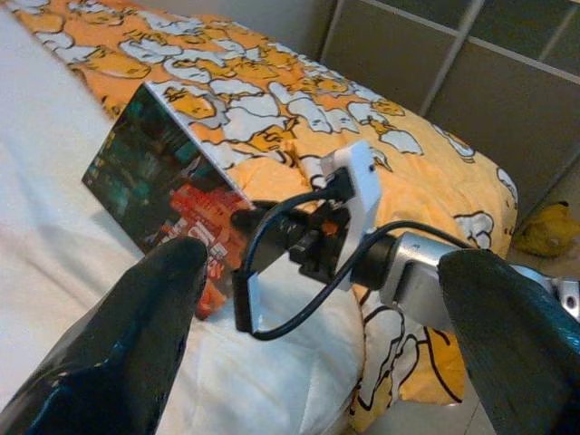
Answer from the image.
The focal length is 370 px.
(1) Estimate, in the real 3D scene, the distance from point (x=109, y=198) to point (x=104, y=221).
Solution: approx. 5.6 cm
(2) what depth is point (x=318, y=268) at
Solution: approx. 28.5 cm
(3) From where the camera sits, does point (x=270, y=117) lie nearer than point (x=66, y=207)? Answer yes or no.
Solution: no
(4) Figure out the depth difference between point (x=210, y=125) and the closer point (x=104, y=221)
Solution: approx. 24.1 cm
